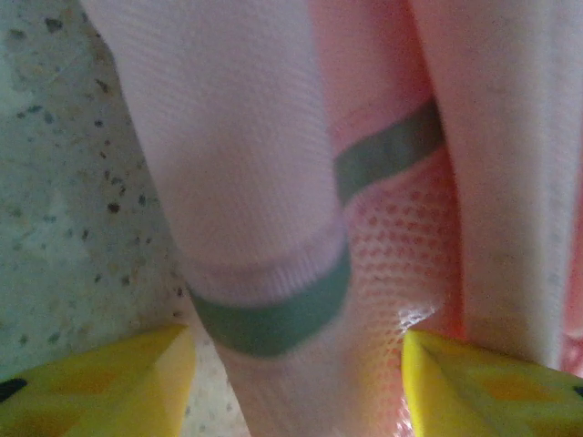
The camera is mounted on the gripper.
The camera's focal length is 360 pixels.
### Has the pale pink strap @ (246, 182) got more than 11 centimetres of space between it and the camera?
no

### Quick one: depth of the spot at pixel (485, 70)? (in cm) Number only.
6.7

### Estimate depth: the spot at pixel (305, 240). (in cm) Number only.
7.2

